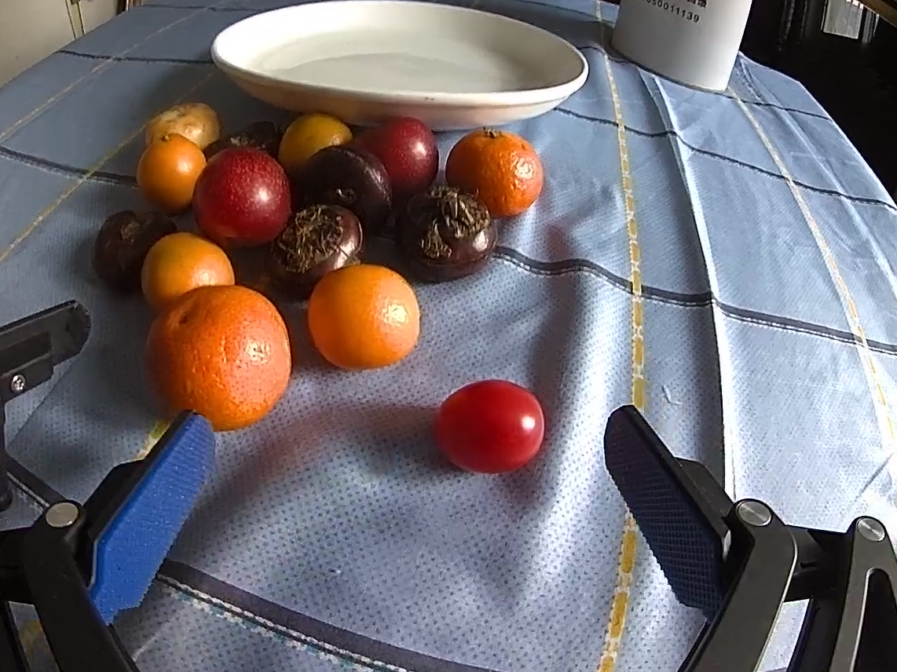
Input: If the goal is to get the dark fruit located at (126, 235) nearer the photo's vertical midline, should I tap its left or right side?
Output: left
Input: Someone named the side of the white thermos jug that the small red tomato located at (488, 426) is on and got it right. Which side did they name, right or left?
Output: left
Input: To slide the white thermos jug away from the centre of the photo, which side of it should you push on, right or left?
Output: left
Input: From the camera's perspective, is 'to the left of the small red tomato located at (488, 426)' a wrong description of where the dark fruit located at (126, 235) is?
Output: no
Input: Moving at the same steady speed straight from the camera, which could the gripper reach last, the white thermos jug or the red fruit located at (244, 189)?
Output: the white thermos jug
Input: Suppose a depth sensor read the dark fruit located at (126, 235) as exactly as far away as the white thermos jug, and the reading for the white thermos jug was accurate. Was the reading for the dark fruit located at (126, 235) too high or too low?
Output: too high
